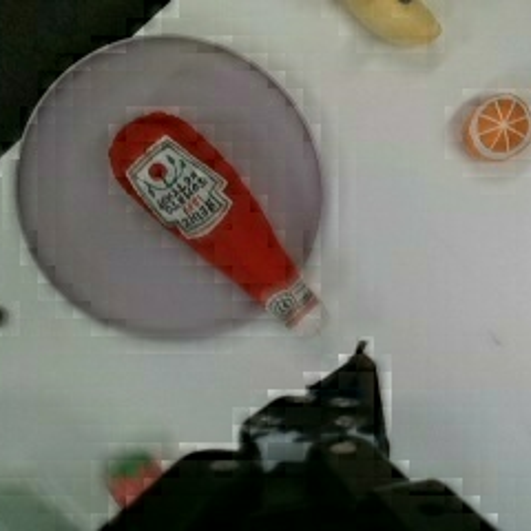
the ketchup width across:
5.8 cm
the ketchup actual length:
20.4 cm
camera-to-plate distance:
55.0 cm
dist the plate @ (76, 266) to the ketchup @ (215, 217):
13.3 cm
